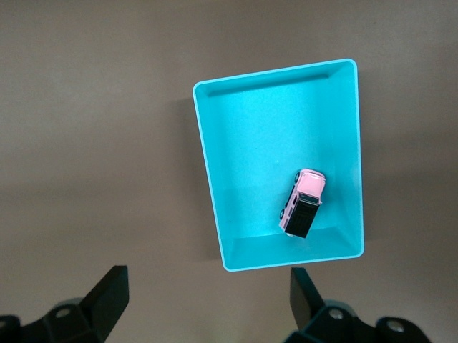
(1) Check whether the width of the pink jeep toy at x=298, y=214 is under 100 millimetres. (Y/N)
Solution: Y.
(2) How much does the pink jeep toy at x=298, y=214 measure along its longest side? A rough figure will do. Don't use digits.
Solution: One hundred twenty-eight millimetres.
(3) The turquoise bin at x=270, y=124 is how far from the camera? A rough figure will do. Don't use digits.
Solution: Five hundred sixteen millimetres.
(4) what's the real distance the pink jeep toy at x=298, y=214 to the turquoise bin at x=270, y=124
A rough figure will do. Don't use digits.
Solution: One hundred seventy-one millimetres.
